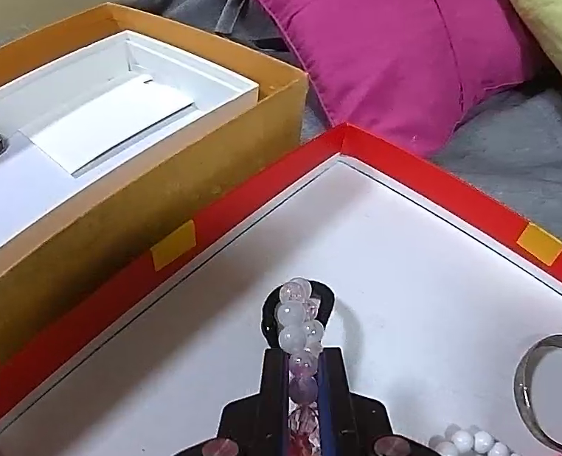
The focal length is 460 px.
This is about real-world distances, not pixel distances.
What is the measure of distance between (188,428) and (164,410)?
12 mm

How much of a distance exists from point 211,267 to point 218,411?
72 millimetres

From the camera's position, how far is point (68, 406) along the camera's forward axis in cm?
16.0

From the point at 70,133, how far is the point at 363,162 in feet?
0.627

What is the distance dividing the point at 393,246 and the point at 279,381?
14.8 cm

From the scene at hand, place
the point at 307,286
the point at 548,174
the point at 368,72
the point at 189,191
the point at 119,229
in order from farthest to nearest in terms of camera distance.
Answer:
1. the point at 548,174
2. the point at 368,72
3. the point at 189,191
4. the point at 119,229
5. the point at 307,286

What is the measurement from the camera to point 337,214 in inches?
9.79

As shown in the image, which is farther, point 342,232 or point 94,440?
point 342,232

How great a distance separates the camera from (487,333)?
0.661ft

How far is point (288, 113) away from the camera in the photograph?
0.783 feet

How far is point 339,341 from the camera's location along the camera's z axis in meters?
0.194

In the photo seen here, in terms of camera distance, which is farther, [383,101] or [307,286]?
[383,101]

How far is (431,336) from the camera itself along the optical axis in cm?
19.9

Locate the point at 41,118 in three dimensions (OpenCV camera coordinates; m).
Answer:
(-0.168, -0.078, 0.280)

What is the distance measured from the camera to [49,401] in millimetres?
160

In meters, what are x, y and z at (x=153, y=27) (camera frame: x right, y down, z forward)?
(-0.093, -0.146, 0.297)

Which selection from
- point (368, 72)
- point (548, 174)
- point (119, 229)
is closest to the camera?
point (119, 229)

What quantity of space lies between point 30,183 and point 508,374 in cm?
28.2

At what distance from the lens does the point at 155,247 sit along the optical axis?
187mm

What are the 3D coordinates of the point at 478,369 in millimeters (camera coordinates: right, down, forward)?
(91, 65, 188)

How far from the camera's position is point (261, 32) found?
369mm

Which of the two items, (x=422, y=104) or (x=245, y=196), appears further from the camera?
(x=422, y=104)

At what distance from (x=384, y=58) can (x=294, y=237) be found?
0.484ft
